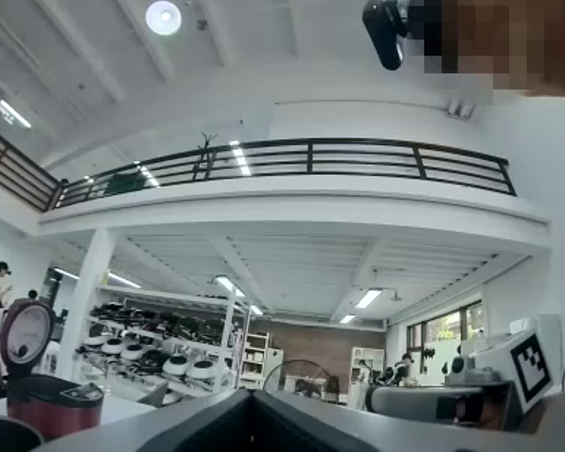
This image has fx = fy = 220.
which one closer to camera, the spot at pixel (342, 283) or the spot at pixel (285, 253)?

The spot at pixel (285, 253).

how far away is the spot at pixel (147, 110) from the spot at pixel (285, 253)

4.39 m.

From the viewpoint of this shot, is the spot at pixel (319, 101) under 1.5 m away?

No.

please estimate depth for the spot at pixel (316, 238)

2.90 m.

